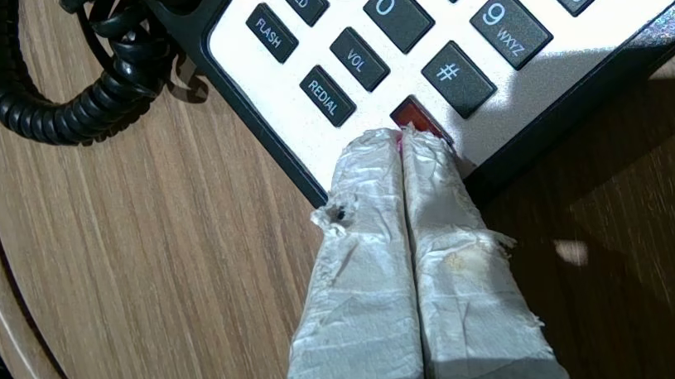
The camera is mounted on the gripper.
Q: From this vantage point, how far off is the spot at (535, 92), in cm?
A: 11.5 cm
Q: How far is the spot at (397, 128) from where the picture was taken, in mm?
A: 131 mm
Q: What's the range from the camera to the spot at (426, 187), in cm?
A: 10.0 cm
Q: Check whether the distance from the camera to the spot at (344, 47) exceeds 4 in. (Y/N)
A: Y
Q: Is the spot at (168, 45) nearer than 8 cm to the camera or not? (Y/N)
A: N
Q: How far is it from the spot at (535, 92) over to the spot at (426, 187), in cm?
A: 3.7 cm
